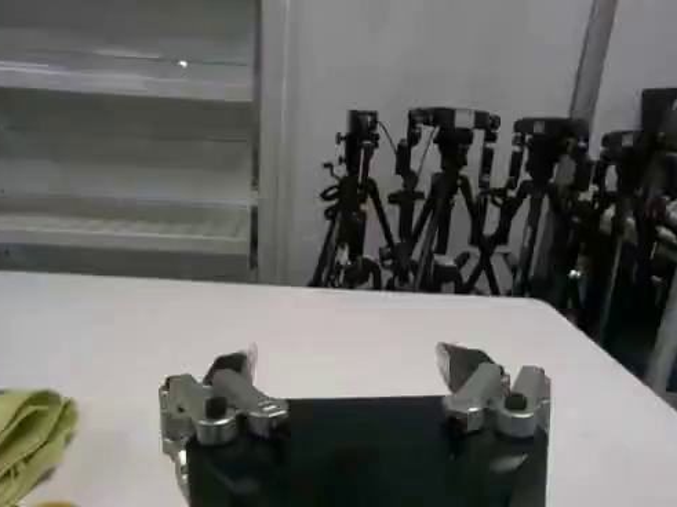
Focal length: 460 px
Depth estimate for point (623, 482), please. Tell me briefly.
Somewhere near 0.34 metres.
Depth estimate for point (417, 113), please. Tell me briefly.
Somewhere near 1.20 metres.
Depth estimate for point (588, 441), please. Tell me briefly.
Somewhere near 0.39 metres.
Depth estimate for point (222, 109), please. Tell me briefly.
Somewhere near 1.41 metres.
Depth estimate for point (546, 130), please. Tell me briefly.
Somewhere near 1.24 metres.
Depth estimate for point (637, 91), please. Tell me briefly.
Somewhere near 1.66 metres.
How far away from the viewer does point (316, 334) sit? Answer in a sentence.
It's about 0.55 metres away.
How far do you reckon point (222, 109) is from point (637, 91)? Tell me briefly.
roughly 1.48 metres
